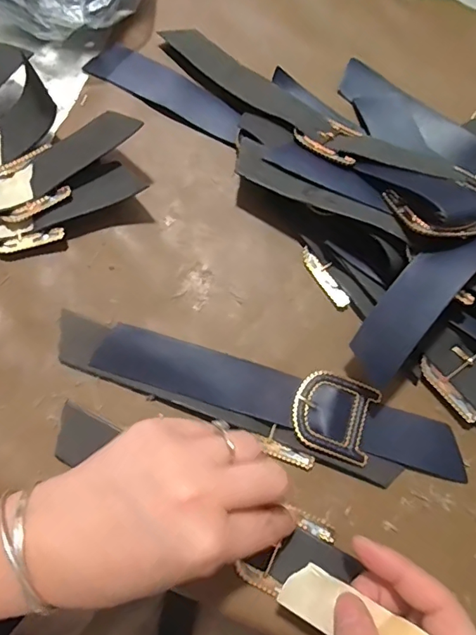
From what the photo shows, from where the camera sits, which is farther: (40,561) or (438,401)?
(438,401)

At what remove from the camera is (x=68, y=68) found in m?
0.335

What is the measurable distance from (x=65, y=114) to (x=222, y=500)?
0.924 feet

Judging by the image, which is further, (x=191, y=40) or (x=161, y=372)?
(x=191, y=40)

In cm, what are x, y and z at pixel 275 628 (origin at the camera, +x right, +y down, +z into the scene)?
(2.0, 17.1, 25.9)

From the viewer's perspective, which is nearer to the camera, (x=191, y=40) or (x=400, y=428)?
(x=400, y=428)

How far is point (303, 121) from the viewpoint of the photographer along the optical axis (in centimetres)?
32.0

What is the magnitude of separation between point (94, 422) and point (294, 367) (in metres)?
0.128

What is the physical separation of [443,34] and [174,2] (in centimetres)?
20.8

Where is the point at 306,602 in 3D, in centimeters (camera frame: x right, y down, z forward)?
(3.4, 14.1, 23.4)

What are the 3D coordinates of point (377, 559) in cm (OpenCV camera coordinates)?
(6.7, 11.7, 23.0)

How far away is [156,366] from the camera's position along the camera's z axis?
0.935 ft

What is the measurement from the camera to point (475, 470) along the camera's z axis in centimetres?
29.0

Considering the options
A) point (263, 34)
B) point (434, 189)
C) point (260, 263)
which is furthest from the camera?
point (263, 34)

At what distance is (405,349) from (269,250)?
0.112 meters

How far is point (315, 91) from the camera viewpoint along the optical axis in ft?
1.121

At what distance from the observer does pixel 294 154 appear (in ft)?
1.003

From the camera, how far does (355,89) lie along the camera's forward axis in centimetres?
34.3

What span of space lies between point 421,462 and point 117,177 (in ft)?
0.844

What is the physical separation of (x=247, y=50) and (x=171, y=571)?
1.119 feet

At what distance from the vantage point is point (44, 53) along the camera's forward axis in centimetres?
33.5

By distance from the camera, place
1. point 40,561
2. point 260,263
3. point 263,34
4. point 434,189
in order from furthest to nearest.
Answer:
point 263,34 → point 260,263 → point 434,189 → point 40,561

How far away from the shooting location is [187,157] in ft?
1.060
